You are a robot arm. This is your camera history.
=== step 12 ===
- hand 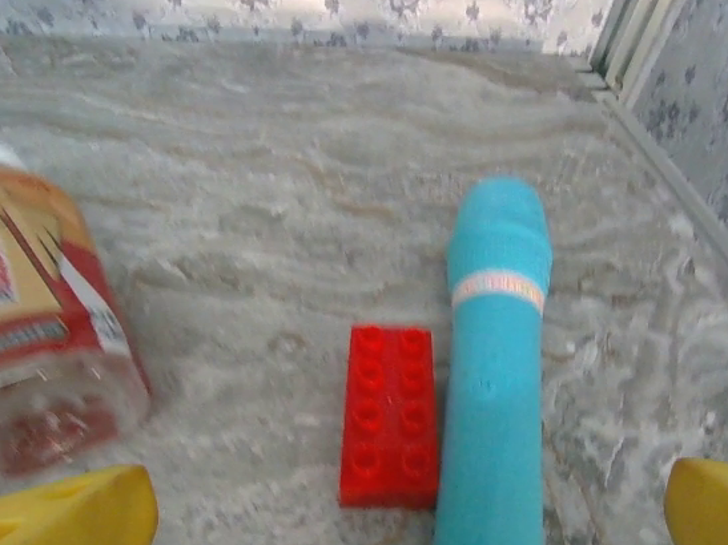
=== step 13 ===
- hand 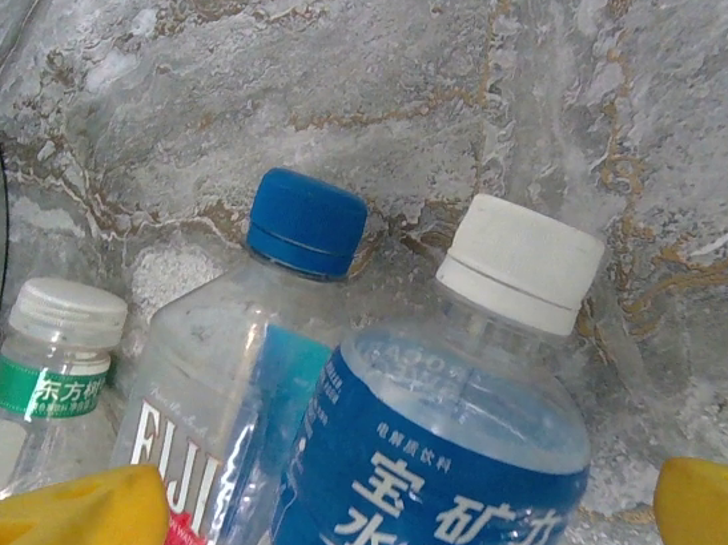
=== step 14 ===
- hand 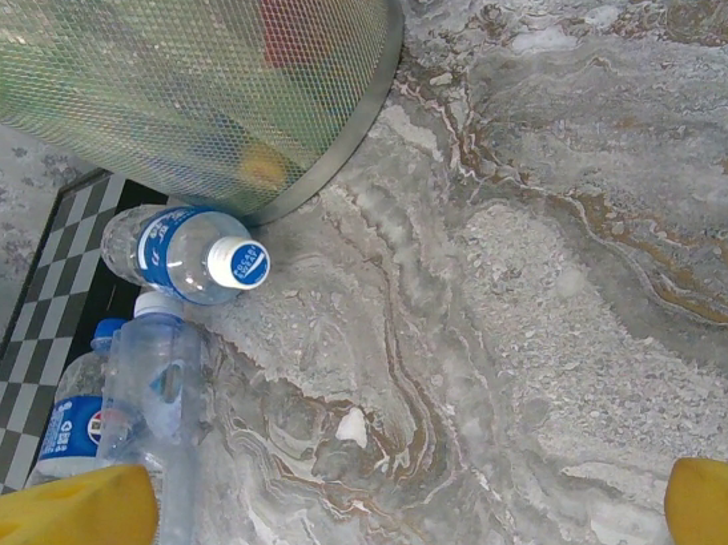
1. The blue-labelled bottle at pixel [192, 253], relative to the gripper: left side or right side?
left
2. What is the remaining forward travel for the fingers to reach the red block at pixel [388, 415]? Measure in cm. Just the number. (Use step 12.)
7.3
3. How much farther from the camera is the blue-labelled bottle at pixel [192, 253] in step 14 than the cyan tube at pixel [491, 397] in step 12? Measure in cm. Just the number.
13.7
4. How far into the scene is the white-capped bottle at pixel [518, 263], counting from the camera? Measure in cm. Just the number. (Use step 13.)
9.9
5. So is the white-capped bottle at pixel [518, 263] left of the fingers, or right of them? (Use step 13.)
right
